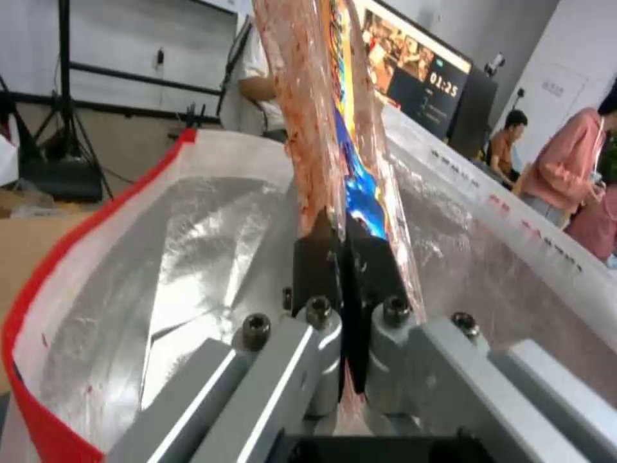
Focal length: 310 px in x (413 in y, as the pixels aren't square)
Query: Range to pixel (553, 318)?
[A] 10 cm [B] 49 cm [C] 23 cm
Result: [C] 23 cm
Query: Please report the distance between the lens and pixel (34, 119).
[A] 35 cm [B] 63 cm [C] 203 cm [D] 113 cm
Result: [C] 203 cm
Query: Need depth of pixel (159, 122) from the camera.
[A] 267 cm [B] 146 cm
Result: [A] 267 cm
